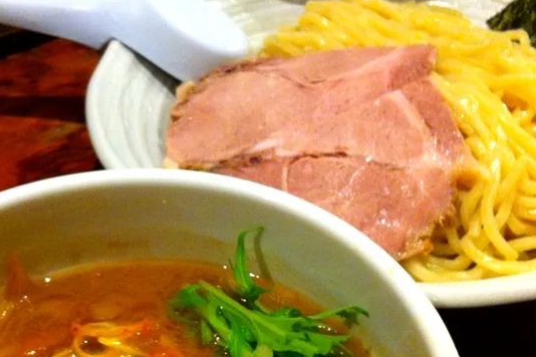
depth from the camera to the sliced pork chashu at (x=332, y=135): 37 centimeters
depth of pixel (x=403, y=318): 22 centimeters
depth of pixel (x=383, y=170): 35 centimeters
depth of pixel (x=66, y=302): 25 centimeters
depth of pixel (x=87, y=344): 25 centimeters
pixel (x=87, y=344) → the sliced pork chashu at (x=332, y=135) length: 16 centimeters
